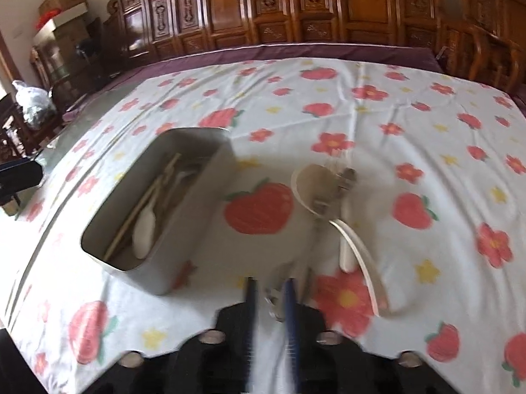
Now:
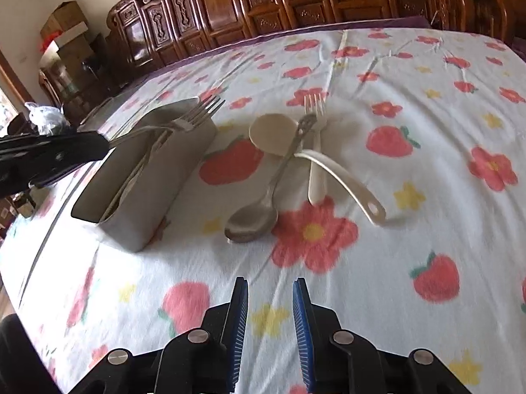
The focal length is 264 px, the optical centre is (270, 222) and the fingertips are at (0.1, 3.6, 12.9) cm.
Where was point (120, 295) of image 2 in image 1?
[146, 341]
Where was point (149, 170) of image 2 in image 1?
[183, 220]
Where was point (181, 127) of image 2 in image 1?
[211, 164]
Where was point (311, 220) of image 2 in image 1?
[345, 287]
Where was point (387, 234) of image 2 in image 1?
[409, 306]
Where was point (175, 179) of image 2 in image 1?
[201, 222]
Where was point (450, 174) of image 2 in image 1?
[461, 251]
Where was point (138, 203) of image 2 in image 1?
[167, 252]
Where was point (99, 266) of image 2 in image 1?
[113, 302]
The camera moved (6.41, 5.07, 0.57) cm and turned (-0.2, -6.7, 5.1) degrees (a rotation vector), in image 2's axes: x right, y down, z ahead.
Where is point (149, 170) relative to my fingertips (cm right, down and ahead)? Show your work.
In image 1: (183, 220)
Lens distortion: too large to triangulate
Estimated depth ≈ 24.1 cm
Right of the camera ≈ -12.0 cm
Down from the camera ≈ -5.2 cm
From the fingertips = (right, down, depth) - fingertips = (-12.0, -5.2, 24.1) - (0.1, 3.6, 12.9) = (-12.1, -8.8, 11.2) cm
Between the fingers? no
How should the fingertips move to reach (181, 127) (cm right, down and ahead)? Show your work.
In image 1: (211, 164)
Lens distortion: too large to triangulate
Estimated depth ≈ 26.8 cm
Right of the camera ≈ -9.8 cm
Down from the camera ≈ -10.5 cm
From the fingertips = (right, down, depth) - fingertips = (-9.8, -10.5, 26.8) - (0.1, 3.6, 12.9) = (-9.9, -14.1, 13.9) cm
Between the fingers? no
